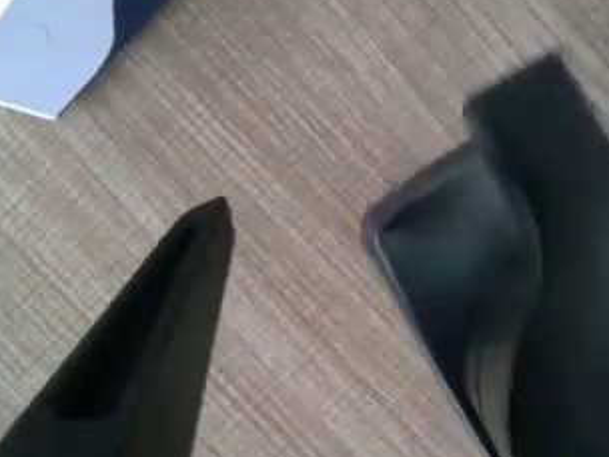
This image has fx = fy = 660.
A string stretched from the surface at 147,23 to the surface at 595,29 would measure one hundred ten millimetres.
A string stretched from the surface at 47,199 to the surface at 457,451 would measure one hundred twenty-six millimetres.
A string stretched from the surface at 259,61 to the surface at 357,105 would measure twenty-seven millimetres.
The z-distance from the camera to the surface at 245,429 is one hundred seventy-six millimetres.
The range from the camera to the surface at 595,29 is one hundred fifty-two millimetres.
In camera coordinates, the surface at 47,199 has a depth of one hundred seventy-seven millimetres.
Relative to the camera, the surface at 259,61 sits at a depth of one hundred sixty-six millimetres.
